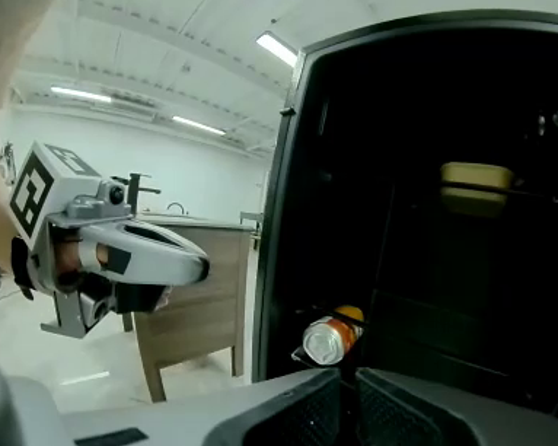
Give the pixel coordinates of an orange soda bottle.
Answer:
[327, 335]

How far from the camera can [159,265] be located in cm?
15.7

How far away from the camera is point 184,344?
802 millimetres

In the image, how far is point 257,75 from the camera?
299.1 cm

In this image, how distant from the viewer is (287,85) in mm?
3225

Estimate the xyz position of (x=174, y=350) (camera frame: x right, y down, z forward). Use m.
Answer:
(-0.437, 0.464, 0.774)

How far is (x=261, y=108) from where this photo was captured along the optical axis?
4.065 metres

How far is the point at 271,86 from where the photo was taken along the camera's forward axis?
317.8 centimetres

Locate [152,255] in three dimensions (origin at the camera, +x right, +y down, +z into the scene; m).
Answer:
(-0.091, 0.020, 0.155)

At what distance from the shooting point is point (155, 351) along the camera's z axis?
2.389 ft

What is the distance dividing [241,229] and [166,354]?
1.859 ft

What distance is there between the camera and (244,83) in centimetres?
342.2

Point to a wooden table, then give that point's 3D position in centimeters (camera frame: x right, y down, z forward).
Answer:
(195, 321), at (-34.4, 36.7, 82.8)
